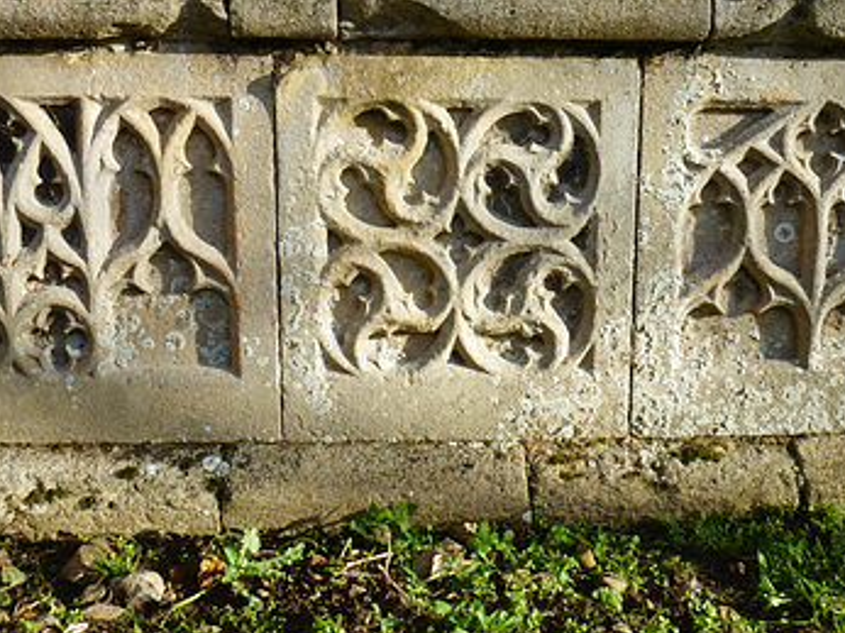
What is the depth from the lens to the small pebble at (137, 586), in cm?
254.9
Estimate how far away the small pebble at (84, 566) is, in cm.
263.1
